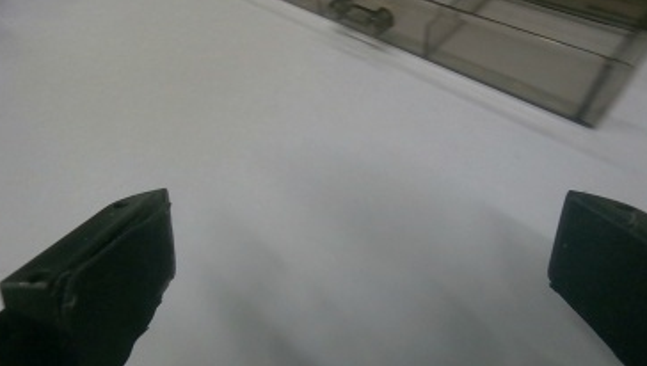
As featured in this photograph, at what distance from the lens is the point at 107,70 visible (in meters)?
0.22

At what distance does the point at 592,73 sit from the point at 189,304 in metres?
0.16

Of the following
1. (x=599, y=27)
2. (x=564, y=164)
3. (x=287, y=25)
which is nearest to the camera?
(x=564, y=164)

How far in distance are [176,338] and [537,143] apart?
0.494ft

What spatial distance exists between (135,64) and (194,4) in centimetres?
6.3

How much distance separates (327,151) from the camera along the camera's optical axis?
0.16m

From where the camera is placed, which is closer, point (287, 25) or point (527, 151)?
point (527, 151)

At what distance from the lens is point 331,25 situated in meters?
0.22

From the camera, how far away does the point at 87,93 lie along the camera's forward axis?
0.680 ft

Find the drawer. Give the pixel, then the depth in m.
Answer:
(496, 38), 0.150 m

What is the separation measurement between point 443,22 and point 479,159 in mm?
61

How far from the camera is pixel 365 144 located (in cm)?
16.3

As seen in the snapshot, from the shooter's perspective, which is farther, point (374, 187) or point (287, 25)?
point (287, 25)

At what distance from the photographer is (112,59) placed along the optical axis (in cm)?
22.3

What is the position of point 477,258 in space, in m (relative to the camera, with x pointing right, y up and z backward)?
(0.051, -0.025, -0.128)

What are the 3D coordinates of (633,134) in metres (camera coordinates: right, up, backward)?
(0.121, 0.019, -0.150)

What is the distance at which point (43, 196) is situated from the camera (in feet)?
0.55

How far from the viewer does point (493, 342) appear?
11.3cm
